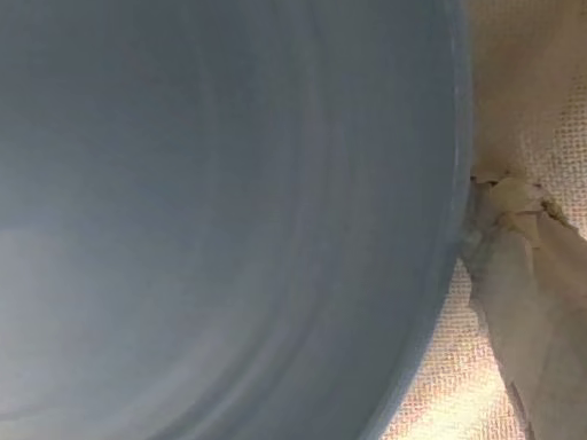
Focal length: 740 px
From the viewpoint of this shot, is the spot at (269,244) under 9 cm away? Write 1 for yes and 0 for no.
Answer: 0
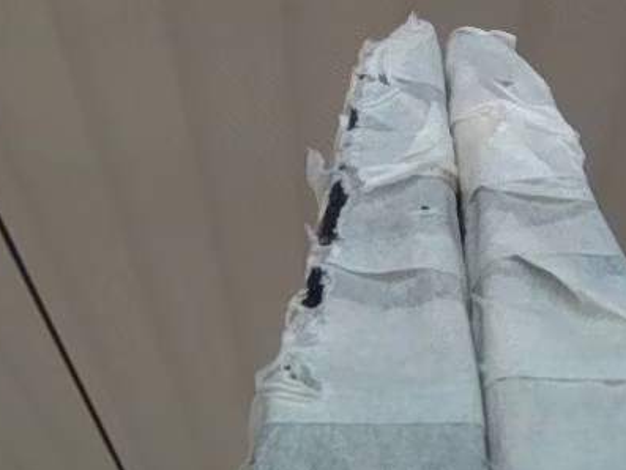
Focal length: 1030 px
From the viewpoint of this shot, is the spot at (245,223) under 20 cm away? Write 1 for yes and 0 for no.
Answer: 0
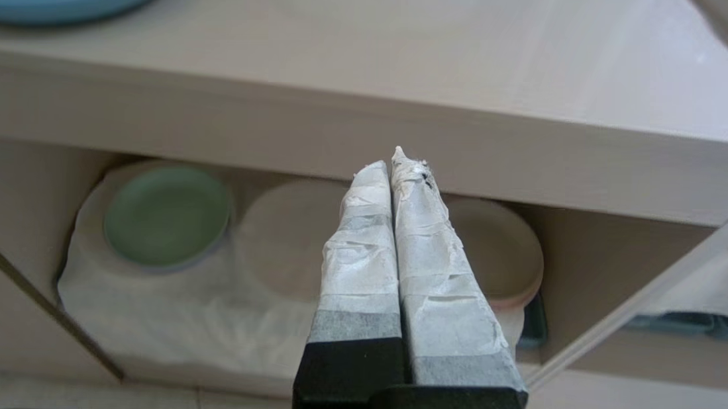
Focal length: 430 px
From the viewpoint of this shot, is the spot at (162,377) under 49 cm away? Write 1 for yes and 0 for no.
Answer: 0
